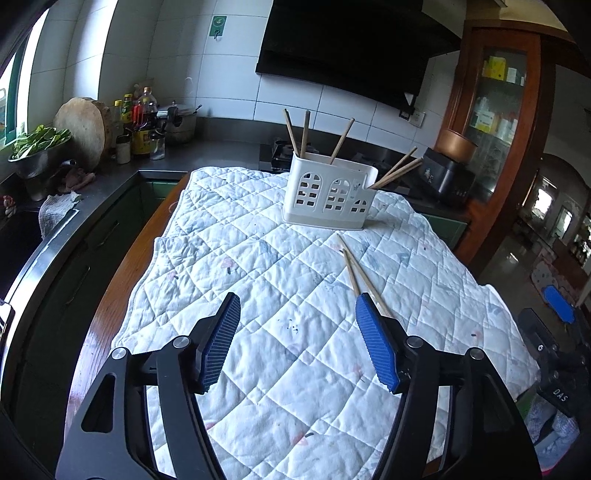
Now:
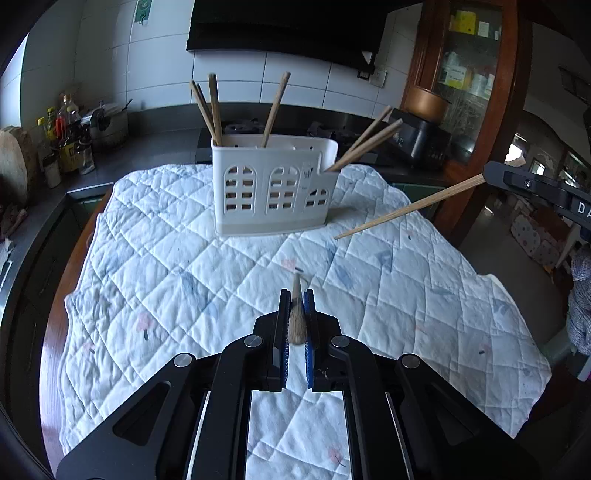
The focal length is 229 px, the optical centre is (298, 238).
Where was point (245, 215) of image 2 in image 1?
[308, 210]
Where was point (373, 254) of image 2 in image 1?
[395, 253]
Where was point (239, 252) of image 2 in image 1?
[300, 234]
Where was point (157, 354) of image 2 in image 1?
[237, 284]
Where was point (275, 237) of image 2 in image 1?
[326, 230]
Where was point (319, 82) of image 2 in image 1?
[365, 118]
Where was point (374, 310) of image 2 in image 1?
[392, 285]
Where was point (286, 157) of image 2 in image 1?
[343, 173]
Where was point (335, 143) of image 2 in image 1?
[376, 170]
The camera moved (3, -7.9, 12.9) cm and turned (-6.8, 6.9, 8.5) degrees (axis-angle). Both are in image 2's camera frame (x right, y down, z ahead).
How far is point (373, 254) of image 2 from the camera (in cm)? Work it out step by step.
Same point in image 1: (395, 253)
Lens distortion: too large to triangulate
Estimated depth ≈ 36.8 cm
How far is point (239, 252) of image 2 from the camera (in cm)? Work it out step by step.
Same point in image 1: (300, 234)
Lens distortion: small
Without the rotation = (300, 234) rotated by (6.8, -6.9, -8.5) degrees = (270, 208)
Parallax in y = 208 − 252 = -44 px
Pixels from centre = 208 − 238 = -30 px
Depth = (focal length × move down − pixels from centre × move ahead) ÷ parallax = (229 × (-7.9) − (-30) × 12.9) ÷ (-44) = (-1809.1 − (-387)) ÷ (-44) = -1422.1 ÷ (-44) = 32.3 cm
